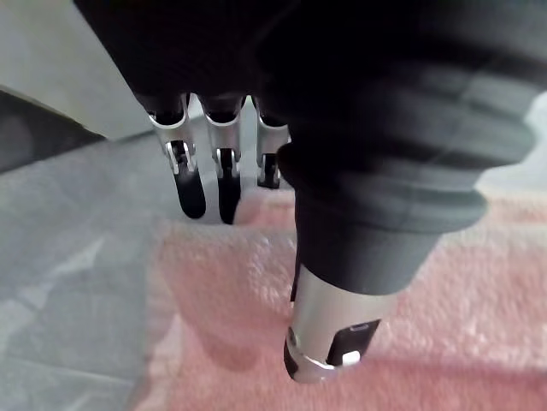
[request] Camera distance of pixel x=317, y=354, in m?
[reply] 0.069
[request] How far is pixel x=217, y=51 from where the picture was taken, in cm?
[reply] 6.0
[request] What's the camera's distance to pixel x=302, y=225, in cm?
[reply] 6.3
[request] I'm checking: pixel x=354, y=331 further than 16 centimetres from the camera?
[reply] nope
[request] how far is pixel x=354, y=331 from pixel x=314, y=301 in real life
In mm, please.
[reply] 12
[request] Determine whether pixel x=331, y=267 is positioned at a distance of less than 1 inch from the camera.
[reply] nope
